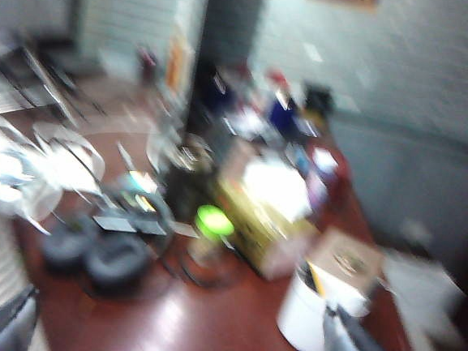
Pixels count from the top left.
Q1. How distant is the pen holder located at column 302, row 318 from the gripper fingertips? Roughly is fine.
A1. ~43 centimeters.

